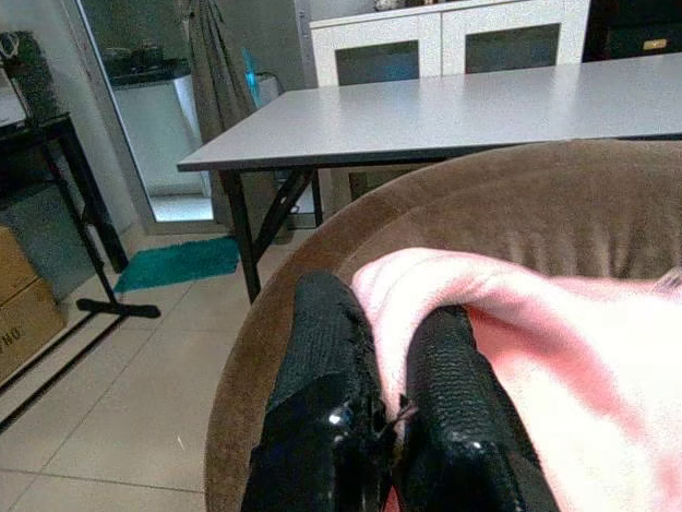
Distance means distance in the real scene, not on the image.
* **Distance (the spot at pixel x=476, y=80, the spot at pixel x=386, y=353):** 1086mm
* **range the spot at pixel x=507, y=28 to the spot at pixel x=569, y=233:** 789mm
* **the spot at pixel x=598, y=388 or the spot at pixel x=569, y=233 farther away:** The spot at pixel x=569, y=233
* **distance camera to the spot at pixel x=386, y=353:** 68mm
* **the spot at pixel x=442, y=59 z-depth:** 1120mm
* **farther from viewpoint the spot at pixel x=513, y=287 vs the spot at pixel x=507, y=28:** The spot at pixel x=507, y=28
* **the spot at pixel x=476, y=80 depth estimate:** 1019mm
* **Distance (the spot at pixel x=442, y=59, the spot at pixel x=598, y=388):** 1169mm
